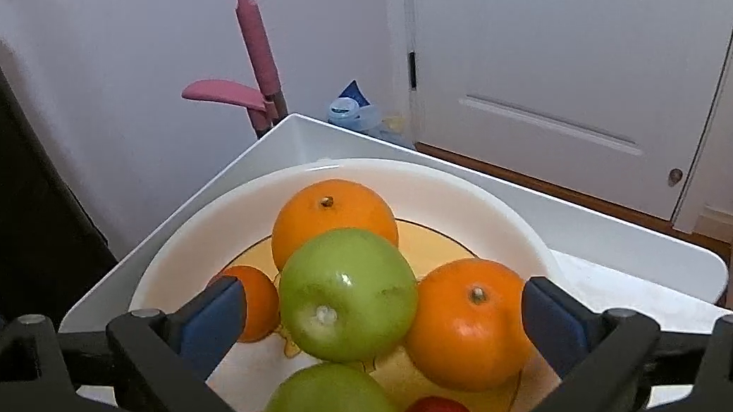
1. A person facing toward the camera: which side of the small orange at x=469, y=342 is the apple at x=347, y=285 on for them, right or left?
right
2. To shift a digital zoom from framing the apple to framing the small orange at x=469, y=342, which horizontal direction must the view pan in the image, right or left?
right
